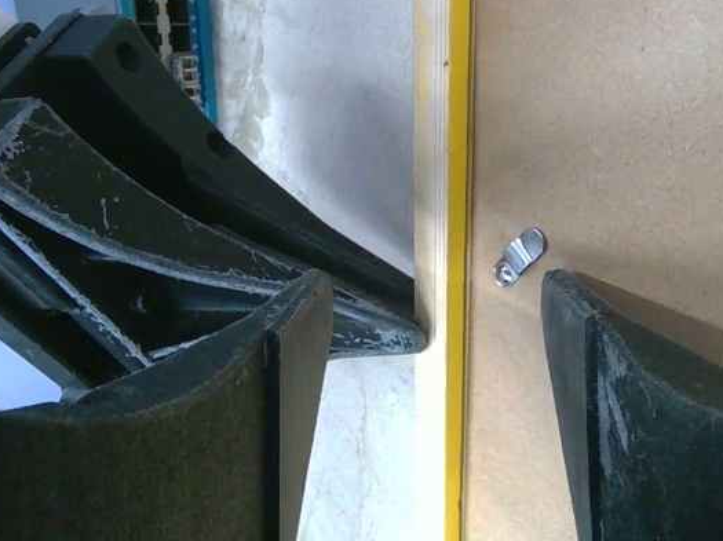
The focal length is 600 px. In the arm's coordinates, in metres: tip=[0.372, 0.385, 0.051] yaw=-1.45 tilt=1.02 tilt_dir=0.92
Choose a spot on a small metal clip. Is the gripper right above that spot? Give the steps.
Small metal clip: pixel (524, 252)
Spot straight below the gripper: (511, 259)
Gap right in the image ≈ 0.005 m
Gap up in the image ≈ 0.002 m
Image right, in the arm's axes = (cos(yaw), sin(yaw)) = (cos(-1.45), sin(-1.45)) = (0.121, -0.993)
Image up, in the arm's axes = (-sin(yaw), cos(yaw)) = (0.993, 0.121)
Move = gap right × image right + gap up × image up = 0.005 × (0.121, -0.993) + 0.002 × (0.993, 0.121) = (0.003, -0.005) m
Goal = tip + move = (0.372, 0.385) + (0.003, -0.005) = (0.375, 0.380) m
Length of the move = √(0.003² + (-0.005)²) = 0.006 m
Lined up (within 0.02 m)? 0.006 < 0.02, so yes
